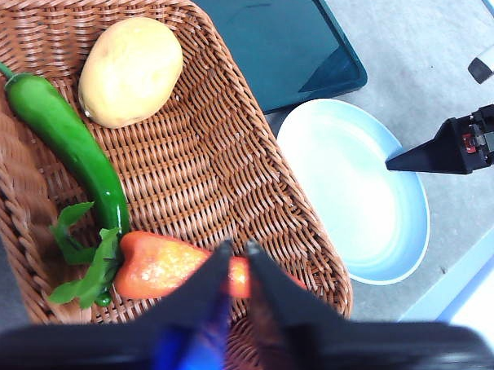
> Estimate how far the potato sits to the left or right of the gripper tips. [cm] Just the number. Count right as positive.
-7.3
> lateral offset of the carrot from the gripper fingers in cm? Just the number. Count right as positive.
-4.4
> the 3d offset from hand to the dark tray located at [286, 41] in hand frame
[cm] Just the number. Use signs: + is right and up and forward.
(+5.8, +6.7, +36.7)
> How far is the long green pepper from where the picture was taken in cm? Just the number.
24.5
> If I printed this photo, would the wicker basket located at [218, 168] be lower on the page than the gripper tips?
no
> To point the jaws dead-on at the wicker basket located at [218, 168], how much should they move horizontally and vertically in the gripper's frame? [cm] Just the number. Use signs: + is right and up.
(-1.8, -3.3)
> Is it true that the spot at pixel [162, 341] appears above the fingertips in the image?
no
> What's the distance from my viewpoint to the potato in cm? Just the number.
25.3
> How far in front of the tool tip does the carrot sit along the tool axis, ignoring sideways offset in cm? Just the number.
7.0
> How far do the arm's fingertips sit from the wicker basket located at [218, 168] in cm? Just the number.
19.0
